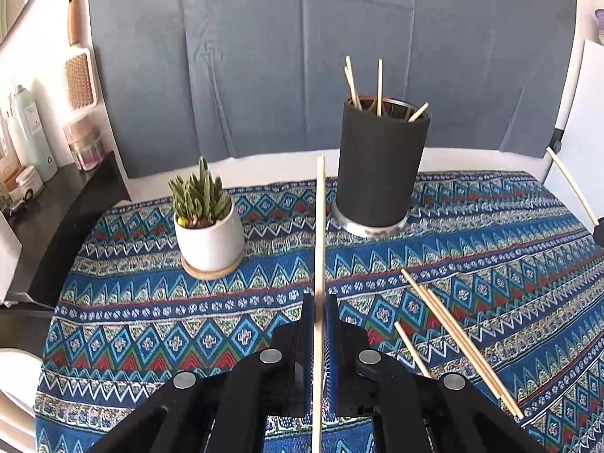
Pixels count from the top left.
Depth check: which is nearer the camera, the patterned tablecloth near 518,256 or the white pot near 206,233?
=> That would be the white pot.
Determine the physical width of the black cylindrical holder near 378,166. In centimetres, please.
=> About 9.9 centimetres.
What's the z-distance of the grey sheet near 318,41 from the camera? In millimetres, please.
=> Roughly 385 millimetres from the viewpoint.
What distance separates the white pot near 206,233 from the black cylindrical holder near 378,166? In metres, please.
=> Around 0.202 metres, point to point.
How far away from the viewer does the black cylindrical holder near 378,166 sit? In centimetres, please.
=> The depth is 30.5 centimetres.
